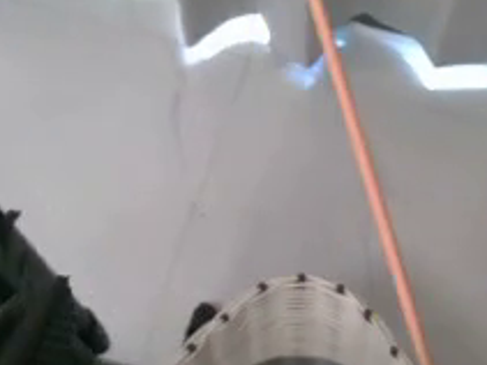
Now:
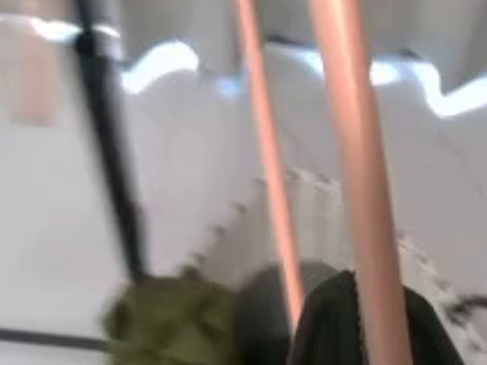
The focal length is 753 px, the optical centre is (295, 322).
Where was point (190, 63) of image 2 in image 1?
[262, 38]
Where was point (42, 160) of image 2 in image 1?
[80, 138]
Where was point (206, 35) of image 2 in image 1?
[279, 13]
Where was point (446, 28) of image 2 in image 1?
out of view
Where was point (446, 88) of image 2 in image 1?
out of view
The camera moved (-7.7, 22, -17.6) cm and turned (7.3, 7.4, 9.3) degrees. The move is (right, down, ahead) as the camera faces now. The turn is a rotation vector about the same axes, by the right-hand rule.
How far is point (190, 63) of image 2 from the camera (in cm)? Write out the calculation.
In image 1: (262, 38)
Lens distortion: small
With the camera's turn undone = (262, 38) rotated by (-7.3, -7.4, -9.3) degrees = (130, 155)
Parallax in y = 155 - 63 = 92 px
Pixels from centre = 155 - 322 = -167 px
Depth = (focal length * move down - pixels from centre * move ahead) / parallax = (753 * 22 - (-167) * (-17.6)) / 92 = (16566 - 2939.2) / 92 = 13626.8 / 92 = 148.1 cm
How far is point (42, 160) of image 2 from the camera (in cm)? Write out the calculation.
In image 1: (80, 138)
Lens distortion: small
With the camera's turn undone = (80, 138) rotated by (-7.3, -7.4, -9.3) degrees = (-44, 276)
Parallax in y = 276 - 160 = 116 px
Pixels from centre = 276 - 322 = -46 px
Depth = (focal length * move down - pixels from centre * move ahead) / parallax = (753 * 22 - (-46) * (-17.6)) / 116 = (16566 - 809.6) / 116 = 15756.4 / 116 = 135.8 cm
